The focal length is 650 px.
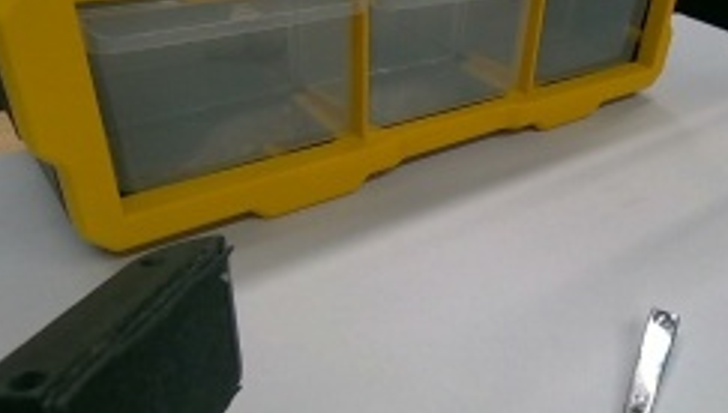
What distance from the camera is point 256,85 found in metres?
0.303

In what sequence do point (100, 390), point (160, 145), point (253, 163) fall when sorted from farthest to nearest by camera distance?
point (253, 163), point (160, 145), point (100, 390)

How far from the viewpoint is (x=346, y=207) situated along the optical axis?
1.099 feet

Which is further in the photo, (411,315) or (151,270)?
(411,315)

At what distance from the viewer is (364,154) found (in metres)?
0.339

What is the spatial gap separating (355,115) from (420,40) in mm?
53

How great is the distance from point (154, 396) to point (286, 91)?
0.250 meters

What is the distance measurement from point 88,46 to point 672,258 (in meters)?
0.268

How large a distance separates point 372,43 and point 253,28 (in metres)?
0.070

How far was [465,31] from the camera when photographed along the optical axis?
0.357 m

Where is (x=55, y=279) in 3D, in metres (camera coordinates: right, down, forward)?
(-0.124, 0.030, 0.288)

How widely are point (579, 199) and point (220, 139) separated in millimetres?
188

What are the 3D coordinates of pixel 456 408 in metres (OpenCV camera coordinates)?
(0.034, 0.073, 0.231)

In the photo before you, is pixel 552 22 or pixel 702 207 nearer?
pixel 702 207

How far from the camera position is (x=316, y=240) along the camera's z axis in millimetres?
313

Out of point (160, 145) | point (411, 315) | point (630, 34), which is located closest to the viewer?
point (411, 315)

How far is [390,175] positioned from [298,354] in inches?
5.36

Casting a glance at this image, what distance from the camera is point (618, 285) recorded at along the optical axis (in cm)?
28.7

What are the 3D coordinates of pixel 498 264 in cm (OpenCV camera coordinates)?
(6.3, 2.7, 29.9)

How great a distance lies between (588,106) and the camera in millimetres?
425

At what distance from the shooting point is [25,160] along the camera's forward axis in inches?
14.30

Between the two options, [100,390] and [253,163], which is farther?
[253,163]

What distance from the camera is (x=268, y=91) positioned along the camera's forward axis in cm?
30.8
